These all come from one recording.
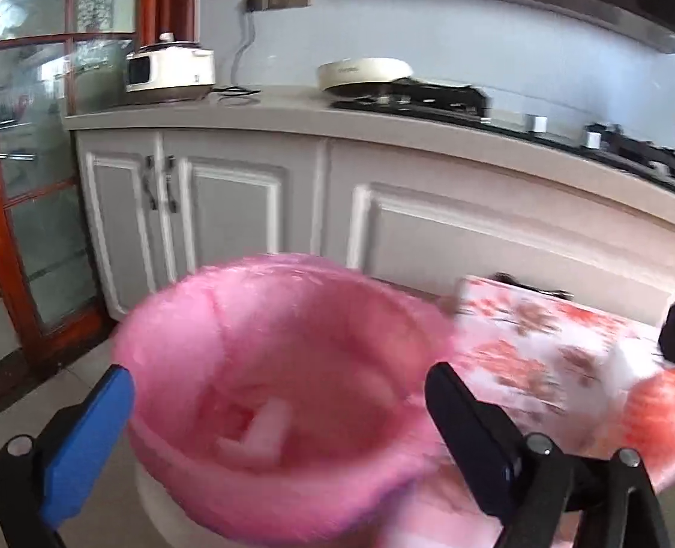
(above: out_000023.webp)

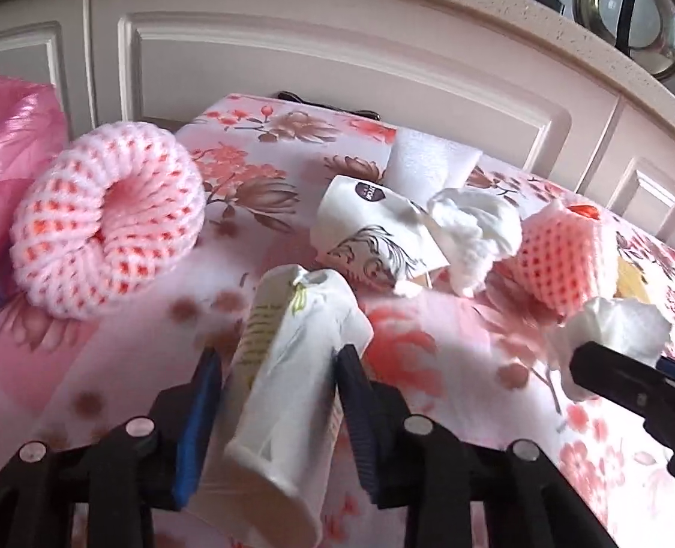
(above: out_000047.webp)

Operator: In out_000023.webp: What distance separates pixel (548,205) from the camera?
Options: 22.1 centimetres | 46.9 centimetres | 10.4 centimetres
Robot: 46.9 centimetres
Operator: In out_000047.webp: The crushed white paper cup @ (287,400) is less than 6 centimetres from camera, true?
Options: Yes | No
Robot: No
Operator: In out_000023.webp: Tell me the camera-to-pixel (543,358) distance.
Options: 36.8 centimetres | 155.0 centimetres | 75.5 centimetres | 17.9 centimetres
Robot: 36.8 centimetres
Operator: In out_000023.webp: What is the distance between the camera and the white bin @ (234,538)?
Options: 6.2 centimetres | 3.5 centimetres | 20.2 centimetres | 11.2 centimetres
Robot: 20.2 centimetres
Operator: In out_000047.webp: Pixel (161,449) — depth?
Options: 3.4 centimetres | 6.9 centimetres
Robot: 6.9 centimetres
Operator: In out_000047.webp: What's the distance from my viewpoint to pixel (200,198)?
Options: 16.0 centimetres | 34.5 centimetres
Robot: 16.0 centimetres
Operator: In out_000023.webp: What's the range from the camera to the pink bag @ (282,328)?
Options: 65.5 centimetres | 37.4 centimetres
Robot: 37.4 centimetres
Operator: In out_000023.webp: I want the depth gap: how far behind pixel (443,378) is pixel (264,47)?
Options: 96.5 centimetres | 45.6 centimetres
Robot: 96.5 centimetres
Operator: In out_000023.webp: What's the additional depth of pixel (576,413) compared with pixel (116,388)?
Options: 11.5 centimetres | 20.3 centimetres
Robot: 20.3 centimetres
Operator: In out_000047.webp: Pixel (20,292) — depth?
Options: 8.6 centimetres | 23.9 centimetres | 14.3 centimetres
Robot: 14.3 centimetres
